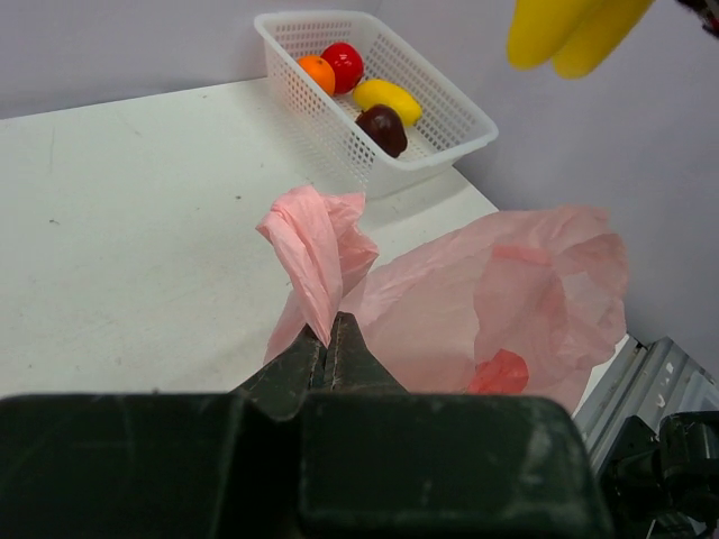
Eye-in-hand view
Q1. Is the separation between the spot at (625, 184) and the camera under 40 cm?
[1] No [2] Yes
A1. [1] No

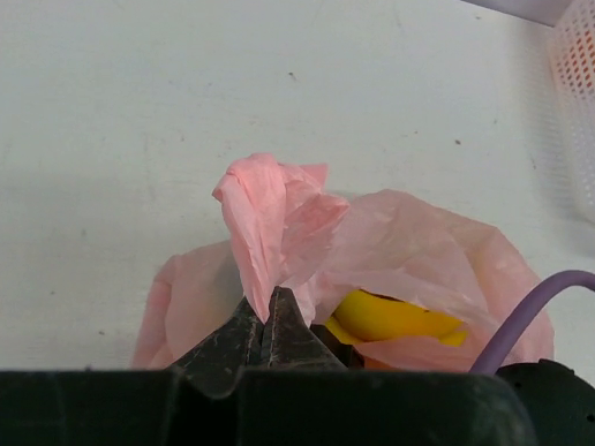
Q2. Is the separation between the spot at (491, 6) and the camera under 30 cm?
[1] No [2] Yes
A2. [1] No

